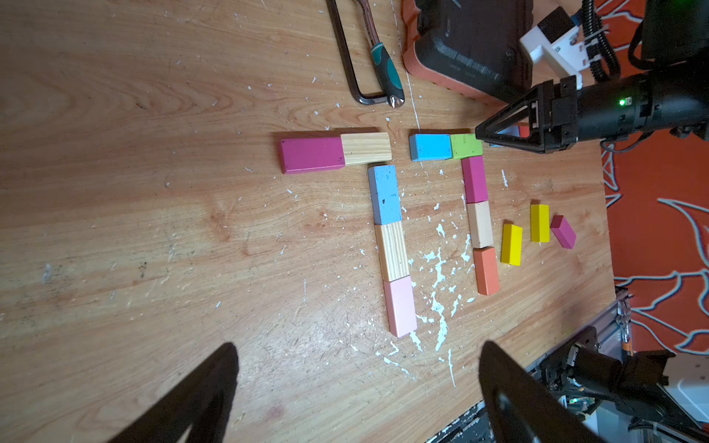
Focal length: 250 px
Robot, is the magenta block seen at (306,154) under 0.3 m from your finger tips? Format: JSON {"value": true}
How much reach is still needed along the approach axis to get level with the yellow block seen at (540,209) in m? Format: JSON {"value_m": 0.313}
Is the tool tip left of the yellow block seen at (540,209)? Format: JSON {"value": true}
